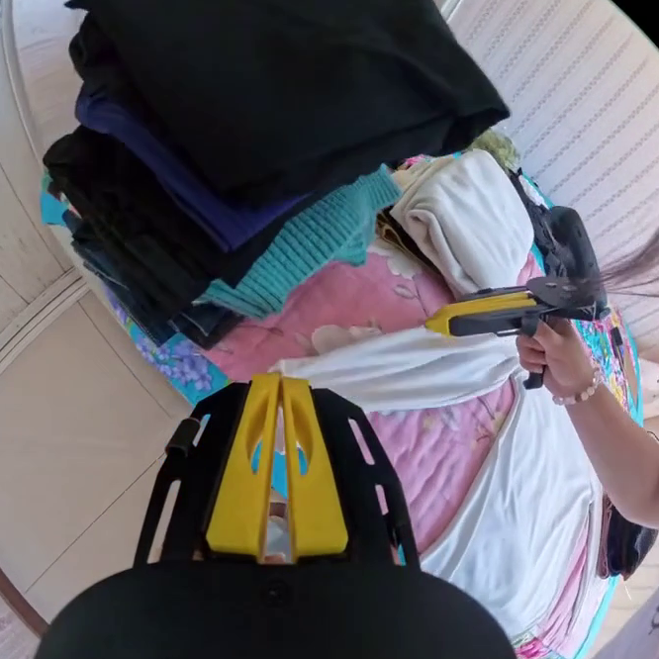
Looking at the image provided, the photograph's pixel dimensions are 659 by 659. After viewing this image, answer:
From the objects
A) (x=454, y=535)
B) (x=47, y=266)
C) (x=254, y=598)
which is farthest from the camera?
(x=47, y=266)

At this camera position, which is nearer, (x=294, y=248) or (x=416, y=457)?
(x=294, y=248)

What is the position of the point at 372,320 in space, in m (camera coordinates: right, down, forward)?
(0.074, -0.017, 0.478)

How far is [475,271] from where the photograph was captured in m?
0.518

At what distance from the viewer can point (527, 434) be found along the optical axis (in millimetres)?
531

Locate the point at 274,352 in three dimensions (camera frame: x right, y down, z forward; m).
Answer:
(-0.080, 0.033, 0.402)

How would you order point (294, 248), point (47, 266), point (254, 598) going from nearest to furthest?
point (254, 598) < point (294, 248) < point (47, 266)

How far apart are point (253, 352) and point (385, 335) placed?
0.210 metres

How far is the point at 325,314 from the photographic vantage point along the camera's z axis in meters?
0.451

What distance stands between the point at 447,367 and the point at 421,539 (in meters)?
0.309

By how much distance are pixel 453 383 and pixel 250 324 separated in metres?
0.367

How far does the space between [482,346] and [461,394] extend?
5.30 inches

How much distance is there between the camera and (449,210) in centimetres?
50.6

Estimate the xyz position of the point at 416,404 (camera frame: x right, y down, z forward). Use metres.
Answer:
(0.143, 0.116, 0.433)

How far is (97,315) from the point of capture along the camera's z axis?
867mm

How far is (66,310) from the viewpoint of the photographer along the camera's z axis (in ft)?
2.660

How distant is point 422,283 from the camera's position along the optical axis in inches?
22.34

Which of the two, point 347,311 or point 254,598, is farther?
point 347,311

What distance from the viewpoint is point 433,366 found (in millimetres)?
476

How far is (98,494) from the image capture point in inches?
24.61

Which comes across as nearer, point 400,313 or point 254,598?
point 254,598

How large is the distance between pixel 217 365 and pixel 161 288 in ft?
0.592

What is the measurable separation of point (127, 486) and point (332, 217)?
1023mm
